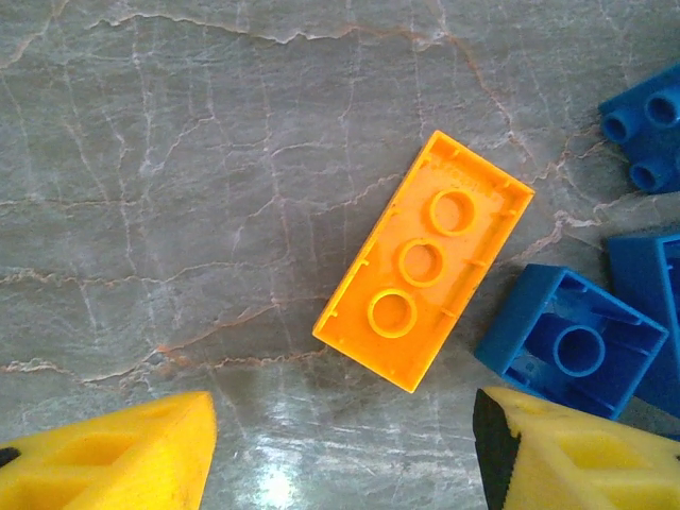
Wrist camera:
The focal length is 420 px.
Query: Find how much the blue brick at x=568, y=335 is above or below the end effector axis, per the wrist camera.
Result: 0.003 meters up
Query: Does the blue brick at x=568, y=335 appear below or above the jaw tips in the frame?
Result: above
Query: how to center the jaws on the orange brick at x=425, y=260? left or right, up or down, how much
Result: 0.023 meters right, then 0.021 meters up
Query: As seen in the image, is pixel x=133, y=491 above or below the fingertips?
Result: below
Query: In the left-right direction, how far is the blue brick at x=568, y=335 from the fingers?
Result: 0.062 meters right
